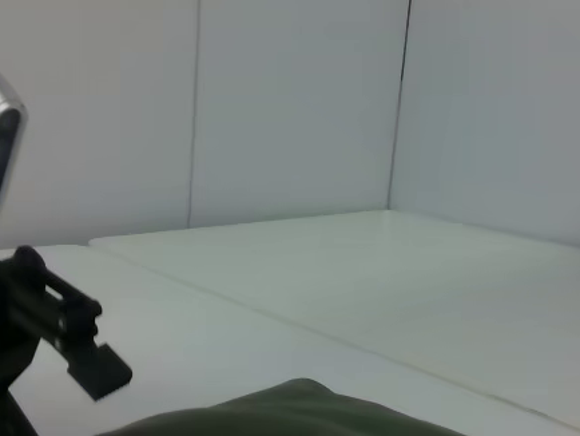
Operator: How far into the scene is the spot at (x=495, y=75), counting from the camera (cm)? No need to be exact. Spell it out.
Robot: One hundred twenty-one centimetres.
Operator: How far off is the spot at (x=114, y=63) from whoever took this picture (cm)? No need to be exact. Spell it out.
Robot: Ninety-nine centimetres.
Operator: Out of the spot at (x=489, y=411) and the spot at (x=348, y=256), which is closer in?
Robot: The spot at (x=489, y=411).
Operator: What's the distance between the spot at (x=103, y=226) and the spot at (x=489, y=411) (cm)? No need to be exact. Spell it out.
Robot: Sixty-two centimetres.
